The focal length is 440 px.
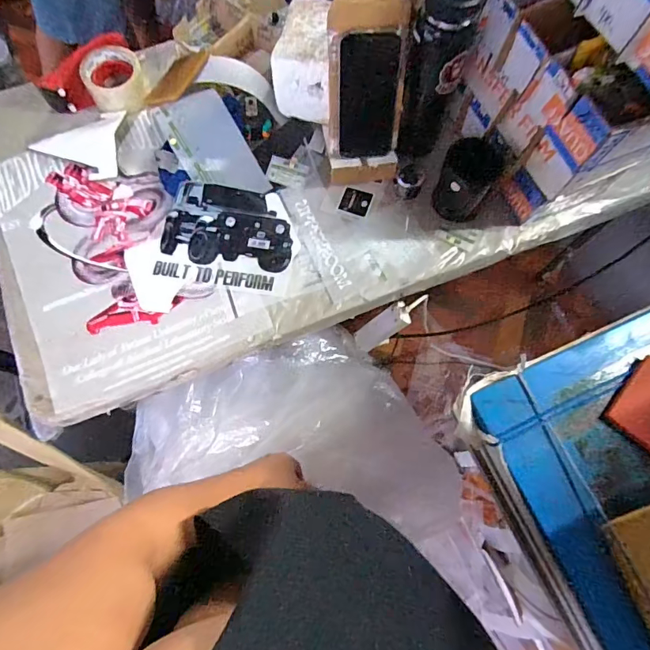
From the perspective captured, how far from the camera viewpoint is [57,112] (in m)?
0.788

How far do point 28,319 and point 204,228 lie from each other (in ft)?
0.965

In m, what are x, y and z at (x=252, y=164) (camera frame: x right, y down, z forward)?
(-0.119, -0.265, 0.733)

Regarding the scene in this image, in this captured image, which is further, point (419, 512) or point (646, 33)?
point (419, 512)

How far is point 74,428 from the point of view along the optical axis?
39.73 inches

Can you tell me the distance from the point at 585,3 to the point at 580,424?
1.554ft

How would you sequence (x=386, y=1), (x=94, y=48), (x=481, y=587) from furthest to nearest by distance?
(x=481, y=587)
(x=94, y=48)
(x=386, y=1)

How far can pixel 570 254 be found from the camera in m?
1.389

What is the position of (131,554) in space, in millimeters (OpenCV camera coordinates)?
(-141, 167, 324)

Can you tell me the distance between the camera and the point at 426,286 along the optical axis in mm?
705

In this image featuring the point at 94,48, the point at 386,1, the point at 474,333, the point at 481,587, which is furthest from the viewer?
the point at 474,333

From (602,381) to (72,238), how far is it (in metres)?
0.757

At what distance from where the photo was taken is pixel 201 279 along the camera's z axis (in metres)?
0.693

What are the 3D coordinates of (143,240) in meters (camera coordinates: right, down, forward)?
(-0.291, -0.135, 0.712)

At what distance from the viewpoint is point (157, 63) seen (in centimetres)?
82.8

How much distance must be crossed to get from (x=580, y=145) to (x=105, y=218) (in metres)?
0.693

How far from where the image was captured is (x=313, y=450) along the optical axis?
81.9 cm

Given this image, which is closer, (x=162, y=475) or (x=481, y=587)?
(x=162, y=475)

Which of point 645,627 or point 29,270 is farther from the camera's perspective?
point 29,270

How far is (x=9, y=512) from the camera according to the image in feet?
2.926

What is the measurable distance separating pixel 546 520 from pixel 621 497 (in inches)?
2.99

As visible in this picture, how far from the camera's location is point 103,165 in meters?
0.753

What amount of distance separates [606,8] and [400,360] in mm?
1086
